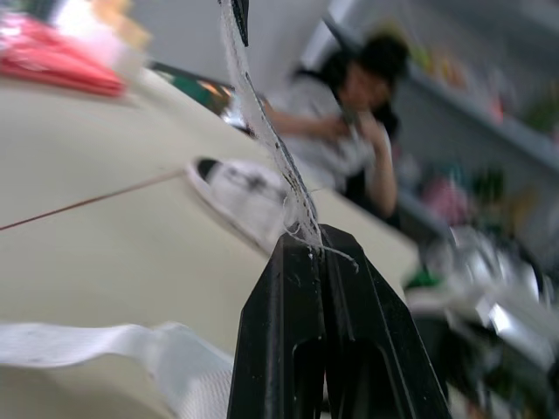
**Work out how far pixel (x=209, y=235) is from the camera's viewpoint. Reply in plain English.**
The distance from the camera to pixel (x=209, y=235) comes out to 33.7 cm.

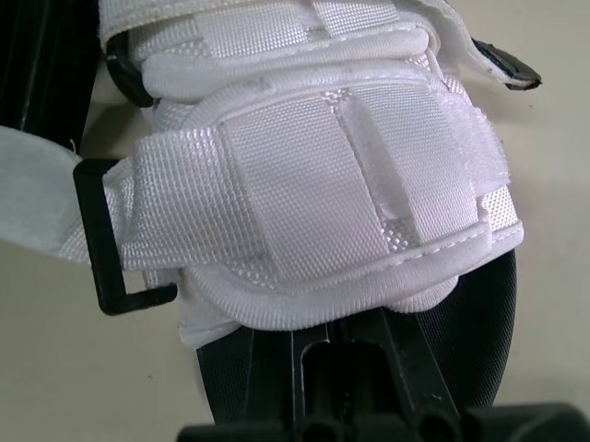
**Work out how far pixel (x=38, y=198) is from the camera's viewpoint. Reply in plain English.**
The distance from the camera to pixel (x=38, y=198) comes out to 7.0 cm.

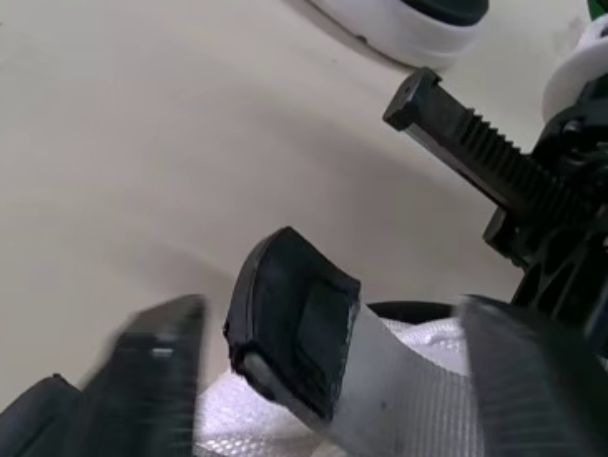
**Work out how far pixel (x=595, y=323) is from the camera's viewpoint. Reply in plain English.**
The distance from the camera to pixel (x=595, y=323) comes out to 13.3 cm.

